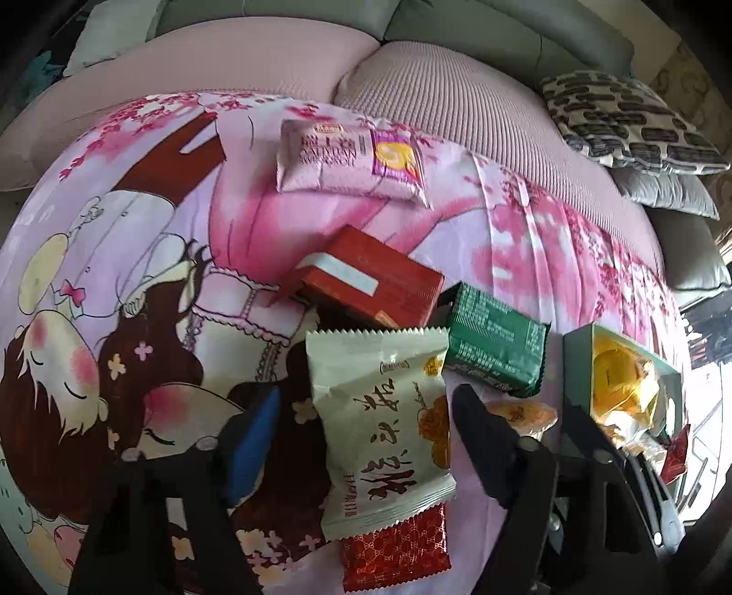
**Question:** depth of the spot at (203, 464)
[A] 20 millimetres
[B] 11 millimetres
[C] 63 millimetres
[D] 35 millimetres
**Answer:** C

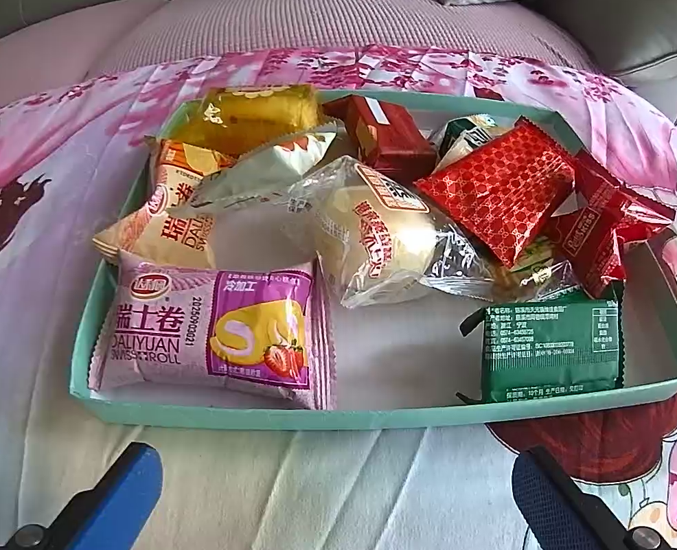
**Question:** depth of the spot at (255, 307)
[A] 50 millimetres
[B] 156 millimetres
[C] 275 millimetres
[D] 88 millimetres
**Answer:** B

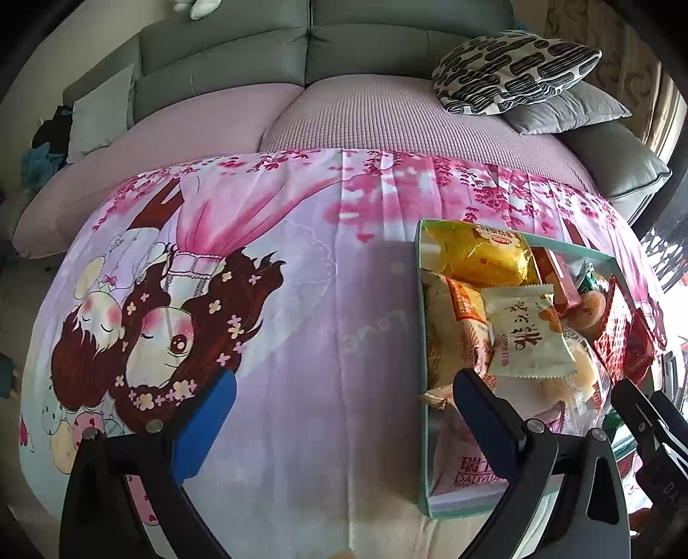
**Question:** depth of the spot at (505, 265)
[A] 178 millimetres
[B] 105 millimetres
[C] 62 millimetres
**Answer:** A

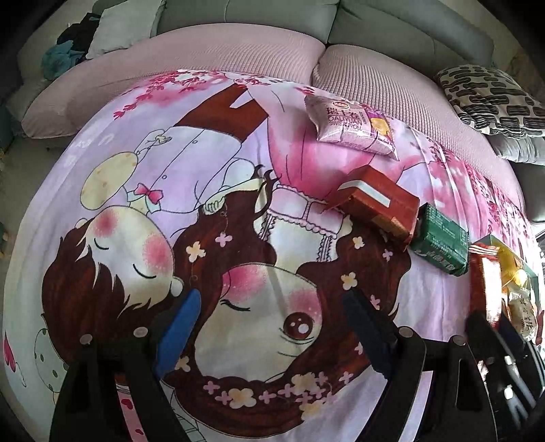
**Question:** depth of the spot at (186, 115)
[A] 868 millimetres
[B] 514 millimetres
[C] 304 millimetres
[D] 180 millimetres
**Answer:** D

